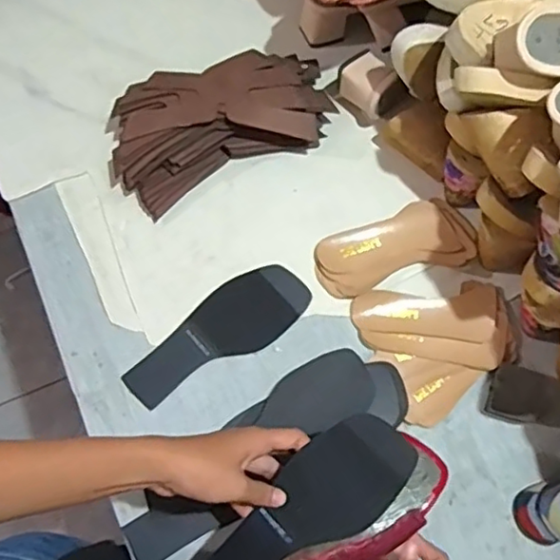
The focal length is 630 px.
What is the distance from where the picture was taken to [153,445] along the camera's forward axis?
47.3cm

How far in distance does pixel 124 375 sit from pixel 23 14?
1.612 feet

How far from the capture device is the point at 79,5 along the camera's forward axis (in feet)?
2.702

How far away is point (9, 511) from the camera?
1.413 ft

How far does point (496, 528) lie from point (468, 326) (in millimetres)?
202

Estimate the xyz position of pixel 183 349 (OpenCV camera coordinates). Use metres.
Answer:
(-0.102, 0.073, 0.667)

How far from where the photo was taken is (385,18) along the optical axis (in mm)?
761

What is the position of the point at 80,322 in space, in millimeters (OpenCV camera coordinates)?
(-211, 45, 674)

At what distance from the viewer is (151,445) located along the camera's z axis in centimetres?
47.2

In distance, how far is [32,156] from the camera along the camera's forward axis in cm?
74.0

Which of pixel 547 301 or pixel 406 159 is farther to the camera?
pixel 406 159

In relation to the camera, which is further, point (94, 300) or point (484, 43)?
point (94, 300)

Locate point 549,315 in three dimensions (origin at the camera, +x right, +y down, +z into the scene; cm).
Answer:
(25.8, 3.4, 59.7)

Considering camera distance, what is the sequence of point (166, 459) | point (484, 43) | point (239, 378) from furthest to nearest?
1. point (239, 378)
2. point (484, 43)
3. point (166, 459)

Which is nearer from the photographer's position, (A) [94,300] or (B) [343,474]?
(B) [343,474]

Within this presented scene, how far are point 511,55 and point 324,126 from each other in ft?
0.846

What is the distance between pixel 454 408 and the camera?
2.152ft

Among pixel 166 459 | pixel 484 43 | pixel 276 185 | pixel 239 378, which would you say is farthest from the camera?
pixel 276 185

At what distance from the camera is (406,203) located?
717 millimetres

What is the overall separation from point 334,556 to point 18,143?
571 mm

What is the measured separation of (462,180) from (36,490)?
1.615 feet

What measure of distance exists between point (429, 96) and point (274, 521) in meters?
0.461

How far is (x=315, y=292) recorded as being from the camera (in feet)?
2.260
